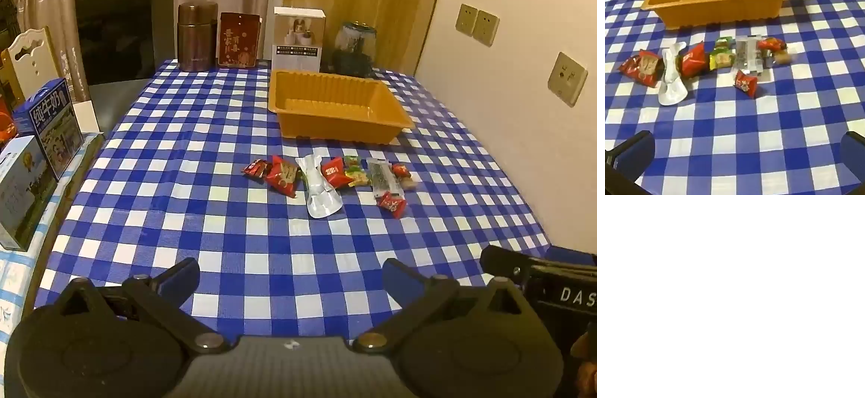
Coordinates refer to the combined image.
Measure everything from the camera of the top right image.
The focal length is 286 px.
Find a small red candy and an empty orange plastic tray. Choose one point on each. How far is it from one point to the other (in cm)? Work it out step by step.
Small red candy: at (746, 84), depth ~ 37.7 cm
Empty orange plastic tray: at (722, 10), depth ~ 49.8 cm
Offset across the image ~ 13.0 cm
Depth offset = 49.8 - 37.7 = 12.1 cm
Straight-line distance = sqrt(offset across the image**2 + depth offset**2) = sqrt(13.0**2 + 12.1**2) = 17.8 cm
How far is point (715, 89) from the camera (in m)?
0.400
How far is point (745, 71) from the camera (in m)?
0.396
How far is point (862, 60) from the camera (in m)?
0.413
